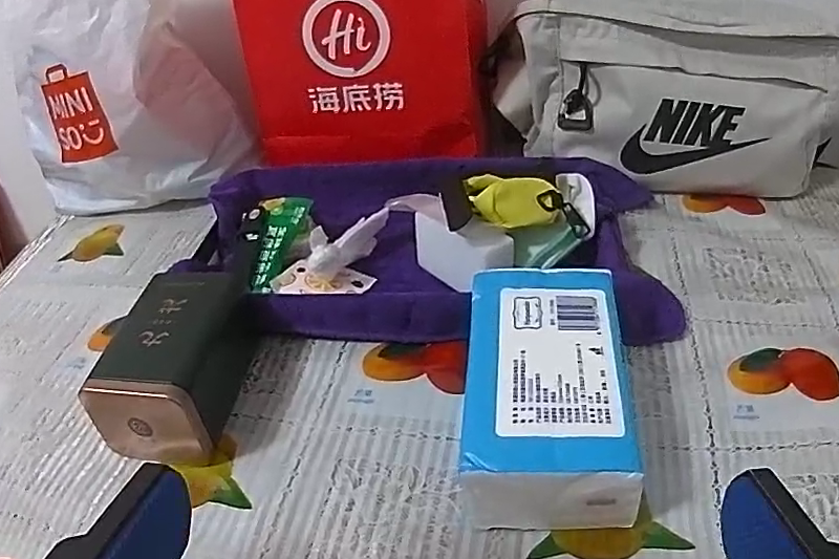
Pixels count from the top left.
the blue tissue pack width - 3.4 in
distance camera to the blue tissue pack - 11.8 in
